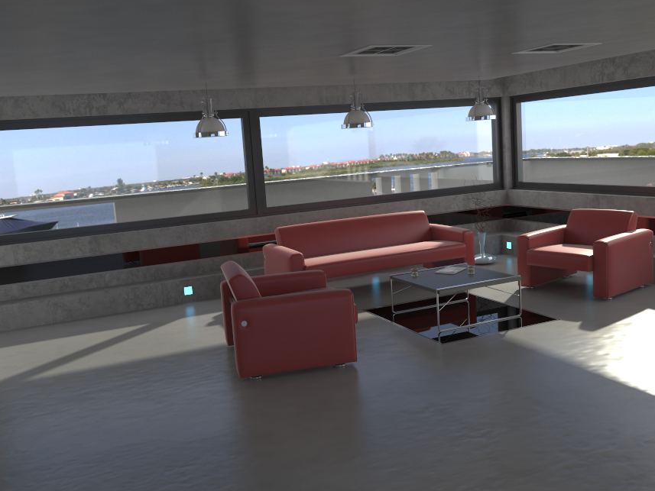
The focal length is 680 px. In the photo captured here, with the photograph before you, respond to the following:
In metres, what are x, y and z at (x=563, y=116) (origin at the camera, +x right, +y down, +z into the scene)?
(3.47, -1.90, 9.99)

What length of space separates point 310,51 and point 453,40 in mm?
1114

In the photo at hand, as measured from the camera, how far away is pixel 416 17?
4106 mm

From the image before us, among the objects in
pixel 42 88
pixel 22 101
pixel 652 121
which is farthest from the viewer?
pixel 652 121

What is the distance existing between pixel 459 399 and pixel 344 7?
290 cm

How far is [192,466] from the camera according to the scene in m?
4.19

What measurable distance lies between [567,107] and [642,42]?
3.66m

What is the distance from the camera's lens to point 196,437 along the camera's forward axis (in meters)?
4.61

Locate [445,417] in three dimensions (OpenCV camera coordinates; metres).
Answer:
(0.81, 1.18, 4.69)

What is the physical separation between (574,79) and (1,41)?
25.5 feet

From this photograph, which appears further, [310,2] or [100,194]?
[100,194]

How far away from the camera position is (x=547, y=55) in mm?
6830

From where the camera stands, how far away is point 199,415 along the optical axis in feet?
16.4

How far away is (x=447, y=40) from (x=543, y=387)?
2741 millimetres

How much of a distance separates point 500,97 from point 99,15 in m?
8.56

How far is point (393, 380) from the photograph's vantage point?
5.46 m

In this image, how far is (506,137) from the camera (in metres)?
11.0

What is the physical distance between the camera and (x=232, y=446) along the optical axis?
4.45 meters

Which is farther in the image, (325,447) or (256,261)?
(256,261)

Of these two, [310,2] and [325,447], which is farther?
[325,447]

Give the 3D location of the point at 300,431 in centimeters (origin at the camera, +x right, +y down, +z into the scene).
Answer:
(-18, 126, 462)

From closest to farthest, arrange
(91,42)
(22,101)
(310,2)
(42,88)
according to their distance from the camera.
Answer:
(310,2) → (91,42) → (42,88) → (22,101)

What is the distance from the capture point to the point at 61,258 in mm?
8407
